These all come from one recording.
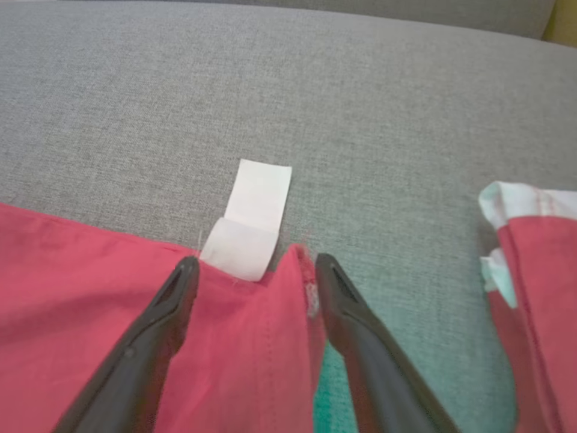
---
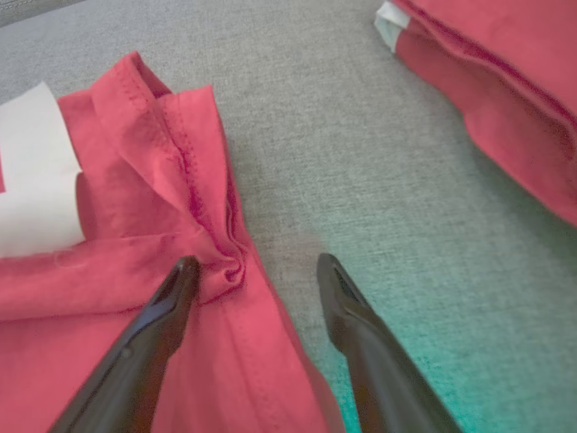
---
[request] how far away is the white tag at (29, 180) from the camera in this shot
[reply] approximately 0.085 meters
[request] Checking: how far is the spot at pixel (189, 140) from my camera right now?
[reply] approximately 0.096 meters
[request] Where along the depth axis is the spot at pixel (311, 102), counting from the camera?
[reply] approximately 0.133 meters
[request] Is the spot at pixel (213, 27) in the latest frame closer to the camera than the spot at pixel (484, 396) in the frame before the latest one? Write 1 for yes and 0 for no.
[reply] 0
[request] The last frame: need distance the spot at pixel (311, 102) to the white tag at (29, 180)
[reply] approximately 0.110 meters
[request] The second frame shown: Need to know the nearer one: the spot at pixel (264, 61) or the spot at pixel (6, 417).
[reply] the spot at pixel (6, 417)
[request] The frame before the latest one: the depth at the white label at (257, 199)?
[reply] approximately 0.137 meters
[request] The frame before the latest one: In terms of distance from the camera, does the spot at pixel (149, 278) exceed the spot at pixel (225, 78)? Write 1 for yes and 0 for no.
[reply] 0
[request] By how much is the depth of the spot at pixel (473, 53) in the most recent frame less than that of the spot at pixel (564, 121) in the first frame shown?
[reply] 0.074 meters
